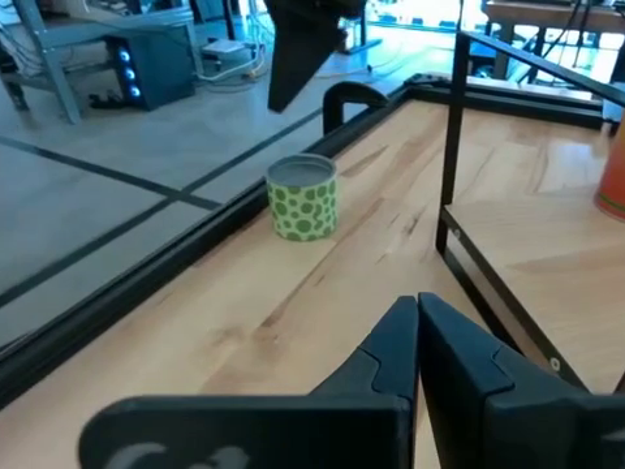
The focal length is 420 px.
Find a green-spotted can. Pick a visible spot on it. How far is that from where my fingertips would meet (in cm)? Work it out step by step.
Where the fingertips would meet: pixel (414, 312), depth: about 11.0 cm
Green-spotted can: pixel (302, 173), depth: about 38.6 cm
Ahead = object depth - fingertip depth = 38.6 - 11.0 = 27.6 cm
Right of the fingertips: about -7.6 cm
Down from the fingertips: about -7.8 cm
Distance = sqrt(ahead^2 + right^2 + down^2) = sqrt(27.6^2 + (-7.6)^2 + (-7.8)^2) = 29.7 cm
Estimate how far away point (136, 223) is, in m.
1.831
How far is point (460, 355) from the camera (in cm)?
7.2
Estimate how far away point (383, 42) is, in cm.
408.4
